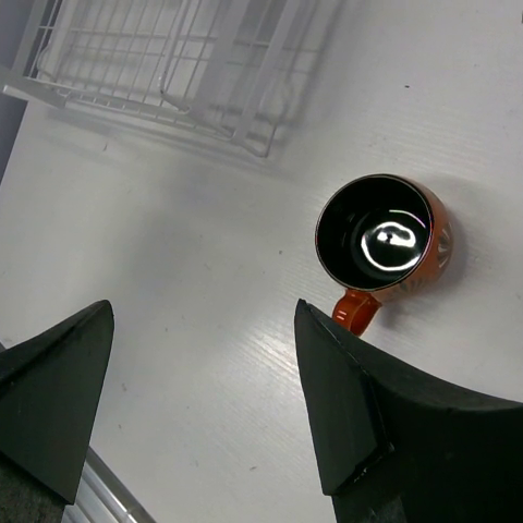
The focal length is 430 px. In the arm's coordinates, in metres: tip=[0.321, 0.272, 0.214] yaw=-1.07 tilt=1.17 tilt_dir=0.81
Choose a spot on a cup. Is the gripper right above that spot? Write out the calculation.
Cup: at (384, 236)
Going straight down, the gripper lands at: (377, 329)
Gap right in the picture ≈ 0.015 m
Gap up in the picture ≈ 0.061 m
Picture right, in the arm's axes = (cos(yaw), sin(yaw)) = (cos(-1.07), sin(-1.07)) = (0.480, -0.877)
Picture up, in the arm's axes = (-sin(yaw), cos(yaw)) = (0.877, 0.480)
Move = gap right × picture right + gap up × picture up = 0.015 × (0.480, -0.877) + 0.061 × (0.877, 0.480) = (0.061, 0.016) m
Target = tip + move = (0.321, 0.272) + (0.061, 0.016) = (0.382, 0.288) m
Distance to move = √(0.061² + 0.016²) = 0.063 m
Lined up (within 0.02 m)? 0.063 ≥ 0.02, so no
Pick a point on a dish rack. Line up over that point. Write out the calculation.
Dish rack: at (211, 68)
Going straight down, the gripper lands at: (377, 329)
Gap right in the picture ≈ -0.139 m
Gap up in the picture ≈ 0.262 m
Picture right, in the arm's axes = (cos(yaw), sin(yaw)) = (cos(-1.07), sin(-1.07)) = (0.480, -0.877)
Picture up, in the arm's axes = (-sin(yaw), cos(yaw)) = (0.877, 0.480)
Move = gap right × picture right + gap up × picture up = -0.139 × (0.480, -0.877) + 0.262 × (0.877, 0.480) = (0.163, 0.248) m
Target = tip + move = (0.321, 0.272) + (0.163, 0.248) = (0.484, 0.520) m
Distance to move = √(0.163² + 0.248²) = 0.297 m
Lined up before the move (within 0.02 m)? 0.297 ≥ 0.02, so no
